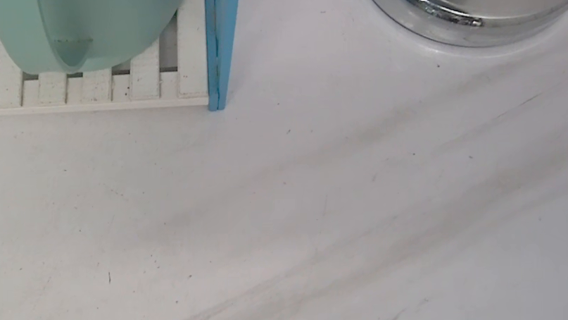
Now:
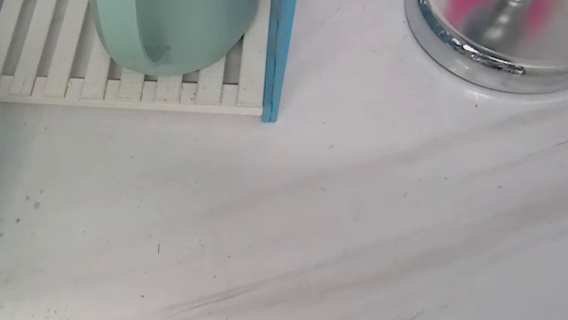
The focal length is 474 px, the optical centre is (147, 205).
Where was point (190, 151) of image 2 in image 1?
[131, 156]
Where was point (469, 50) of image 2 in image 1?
[424, 1]
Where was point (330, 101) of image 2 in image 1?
[282, 77]
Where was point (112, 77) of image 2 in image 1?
[29, 77]
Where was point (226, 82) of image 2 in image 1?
[164, 68]
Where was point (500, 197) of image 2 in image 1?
[472, 169]
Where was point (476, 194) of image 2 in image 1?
[447, 169]
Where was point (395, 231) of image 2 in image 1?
[366, 222]
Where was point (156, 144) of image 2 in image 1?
[91, 152]
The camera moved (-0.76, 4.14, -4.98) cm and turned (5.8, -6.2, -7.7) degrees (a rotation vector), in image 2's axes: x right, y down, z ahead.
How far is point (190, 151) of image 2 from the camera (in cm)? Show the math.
Same point in image 1: (131, 156)
Lens distortion: small
With the camera's turn undone = (131, 156) rotated by (-5.8, 6.2, 7.7) degrees = (186, 206)
Parallax in y = 206 − 151 = 55 px
Pixels from centre = 206 − 205 = 1 px
Depth = (focal length × move down − pixels from centre × move ahead) ÷ parallax = (474 × 4.14 − 1 × (-4.98)) ÷ 55 = (1962.36 − (-4.98)) ÷ 55 = 1967.34 ÷ 55 = 35.8 cm
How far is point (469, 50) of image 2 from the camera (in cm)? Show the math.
Same point in image 1: (424, 1)
Lens distortion: small, but non-square pixels can throw off triangulation
Estimated depth ≈ 33.4 cm
